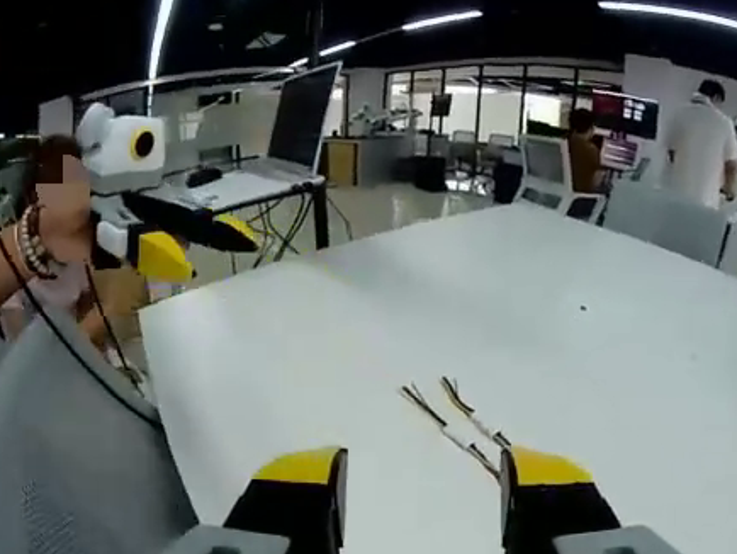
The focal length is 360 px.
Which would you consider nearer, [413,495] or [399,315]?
[413,495]

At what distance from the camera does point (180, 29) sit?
366.7 centimetres

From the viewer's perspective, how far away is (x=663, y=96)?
326.3 cm

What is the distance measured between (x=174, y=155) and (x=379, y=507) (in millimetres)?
5848

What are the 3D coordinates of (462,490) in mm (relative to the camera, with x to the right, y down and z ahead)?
(74, 178, 253)

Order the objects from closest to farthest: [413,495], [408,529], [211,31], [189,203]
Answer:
1. [408,529]
2. [413,495]
3. [189,203]
4. [211,31]

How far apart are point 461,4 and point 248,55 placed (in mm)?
3378

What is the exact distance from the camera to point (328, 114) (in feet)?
2.187

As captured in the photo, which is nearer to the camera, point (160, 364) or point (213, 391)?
point (213, 391)

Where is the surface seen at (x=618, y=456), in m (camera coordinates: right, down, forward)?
(0.237, 0.173, 0.251)

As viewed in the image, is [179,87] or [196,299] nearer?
[196,299]

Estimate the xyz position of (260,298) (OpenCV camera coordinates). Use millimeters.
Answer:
(-182, 34, 586)

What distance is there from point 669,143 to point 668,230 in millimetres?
1424

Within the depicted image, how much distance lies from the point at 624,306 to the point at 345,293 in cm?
48.6

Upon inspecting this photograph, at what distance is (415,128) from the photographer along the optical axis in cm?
523.2

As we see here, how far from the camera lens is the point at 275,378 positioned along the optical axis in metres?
0.401

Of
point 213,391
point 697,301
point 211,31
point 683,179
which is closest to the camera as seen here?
point 213,391

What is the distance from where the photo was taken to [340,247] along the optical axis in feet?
2.599

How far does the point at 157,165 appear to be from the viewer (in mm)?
280

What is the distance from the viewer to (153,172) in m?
0.280

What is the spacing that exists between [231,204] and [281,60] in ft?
18.661

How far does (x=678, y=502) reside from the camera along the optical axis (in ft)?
0.595

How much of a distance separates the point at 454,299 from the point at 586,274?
0.320 metres
